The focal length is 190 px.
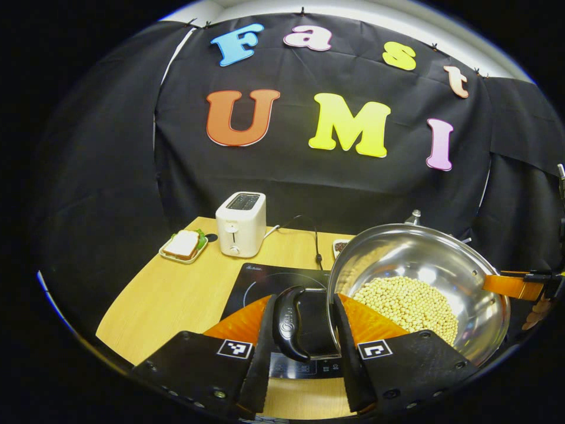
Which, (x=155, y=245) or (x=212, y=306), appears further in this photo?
(x=155, y=245)

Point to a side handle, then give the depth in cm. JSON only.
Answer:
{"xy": [291, 323], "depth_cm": 10.3}

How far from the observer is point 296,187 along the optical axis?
77.4cm

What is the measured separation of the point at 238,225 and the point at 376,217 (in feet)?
2.03

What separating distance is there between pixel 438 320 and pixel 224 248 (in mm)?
543

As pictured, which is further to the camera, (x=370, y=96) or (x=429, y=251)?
(x=370, y=96)

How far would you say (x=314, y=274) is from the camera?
0.43 m

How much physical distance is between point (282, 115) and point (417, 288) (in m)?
0.75

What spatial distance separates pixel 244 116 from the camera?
2.157 ft

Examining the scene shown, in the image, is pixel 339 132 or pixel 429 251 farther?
pixel 339 132

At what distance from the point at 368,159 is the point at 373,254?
0.62m

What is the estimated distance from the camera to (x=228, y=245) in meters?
0.53

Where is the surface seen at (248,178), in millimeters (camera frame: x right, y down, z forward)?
(-146, -157, 769)

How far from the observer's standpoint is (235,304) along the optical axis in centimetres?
33.5

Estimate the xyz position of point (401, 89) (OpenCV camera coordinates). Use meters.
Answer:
(0.494, -0.630, 0.535)

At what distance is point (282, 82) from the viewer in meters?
0.58

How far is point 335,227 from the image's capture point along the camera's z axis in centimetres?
82.8

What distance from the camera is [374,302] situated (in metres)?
0.18
